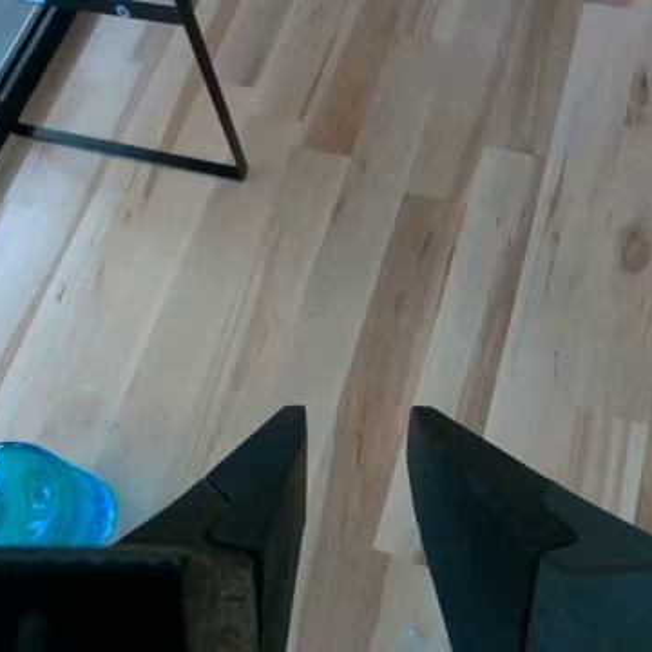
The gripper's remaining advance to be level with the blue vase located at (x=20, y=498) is 140 mm.
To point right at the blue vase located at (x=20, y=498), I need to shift 151 mm left and 117 mm down.
